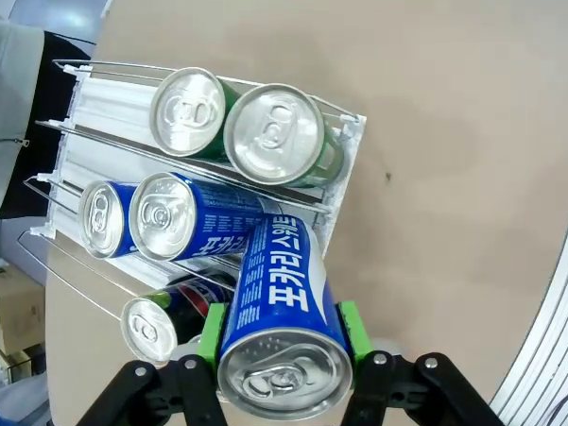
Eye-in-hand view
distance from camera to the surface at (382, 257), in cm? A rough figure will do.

The depth is 29cm.

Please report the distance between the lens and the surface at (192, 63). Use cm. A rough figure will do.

Its depth is about 34cm.

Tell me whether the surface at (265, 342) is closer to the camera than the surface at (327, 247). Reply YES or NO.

YES.

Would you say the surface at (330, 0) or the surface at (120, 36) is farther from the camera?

The surface at (120, 36), by depth.

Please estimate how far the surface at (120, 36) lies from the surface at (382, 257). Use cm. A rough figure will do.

I'd say 41cm.

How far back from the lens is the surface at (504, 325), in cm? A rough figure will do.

Maybe 26cm.

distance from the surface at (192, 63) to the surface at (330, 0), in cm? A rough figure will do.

It comes to 16cm.

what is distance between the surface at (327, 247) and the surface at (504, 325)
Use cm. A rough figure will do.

It's about 19cm.

